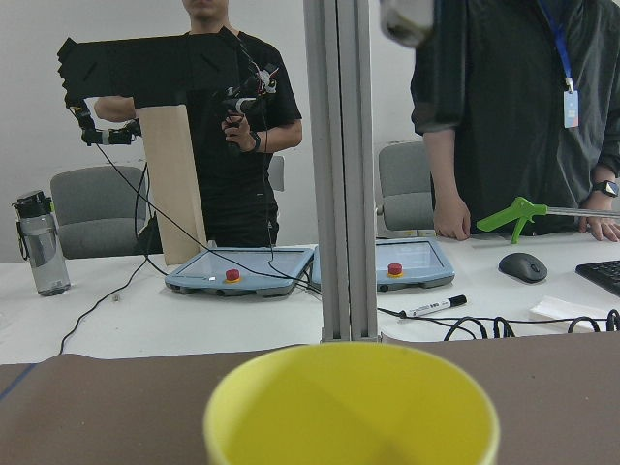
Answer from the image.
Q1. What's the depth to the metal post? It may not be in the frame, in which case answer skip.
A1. It's roughly 460 mm from the lens.

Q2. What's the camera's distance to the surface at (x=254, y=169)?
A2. 1453 mm, roughly.

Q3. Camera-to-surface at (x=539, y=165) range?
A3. I'd estimate 1130 mm.

